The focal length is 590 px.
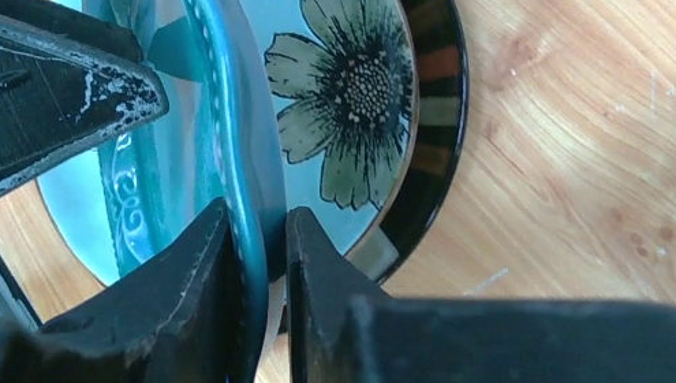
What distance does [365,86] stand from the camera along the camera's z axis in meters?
0.249

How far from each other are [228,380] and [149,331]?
0.179ft

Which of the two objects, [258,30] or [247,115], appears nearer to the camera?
[247,115]

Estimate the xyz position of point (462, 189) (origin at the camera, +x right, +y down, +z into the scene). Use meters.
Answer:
(0.054, -0.001, 0.265)

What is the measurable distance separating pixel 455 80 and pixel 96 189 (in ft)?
0.590

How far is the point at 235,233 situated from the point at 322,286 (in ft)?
0.114

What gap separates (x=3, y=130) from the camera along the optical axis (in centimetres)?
13.5

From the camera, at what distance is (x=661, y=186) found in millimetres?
245

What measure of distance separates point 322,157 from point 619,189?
122 mm

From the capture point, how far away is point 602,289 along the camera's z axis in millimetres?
254

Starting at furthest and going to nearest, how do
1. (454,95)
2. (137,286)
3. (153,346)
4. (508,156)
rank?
(508,156), (454,95), (137,286), (153,346)

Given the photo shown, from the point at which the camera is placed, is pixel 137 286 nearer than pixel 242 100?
Yes

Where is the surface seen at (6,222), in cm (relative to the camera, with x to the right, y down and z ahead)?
(-19.8, 1.9, 33.4)

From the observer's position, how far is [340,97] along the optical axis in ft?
0.835

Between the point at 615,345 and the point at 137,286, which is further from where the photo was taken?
the point at 137,286

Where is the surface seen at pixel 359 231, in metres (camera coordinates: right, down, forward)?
(0.008, 0.016, 0.245)

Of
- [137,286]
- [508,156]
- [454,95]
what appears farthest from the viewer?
[508,156]

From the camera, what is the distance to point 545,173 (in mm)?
256

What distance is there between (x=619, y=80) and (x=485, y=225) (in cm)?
8.0

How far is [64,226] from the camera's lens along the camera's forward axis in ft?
0.919

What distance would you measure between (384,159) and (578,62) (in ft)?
0.297

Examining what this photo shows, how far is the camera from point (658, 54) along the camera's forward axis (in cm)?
24.2

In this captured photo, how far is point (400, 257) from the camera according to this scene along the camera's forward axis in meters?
0.247
